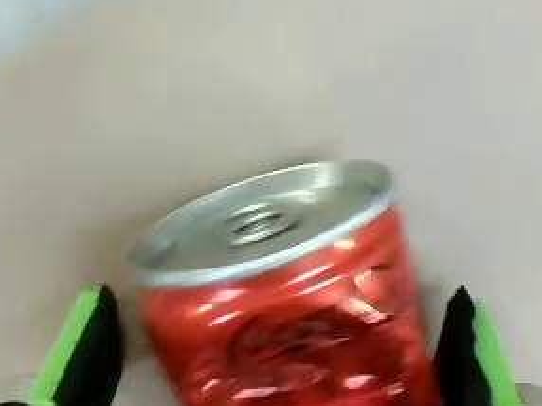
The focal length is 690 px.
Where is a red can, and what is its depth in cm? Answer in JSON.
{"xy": [285, 329], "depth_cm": 11.2}
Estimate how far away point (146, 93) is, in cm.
14.9
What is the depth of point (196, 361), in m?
0.115
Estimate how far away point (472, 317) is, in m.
0.130
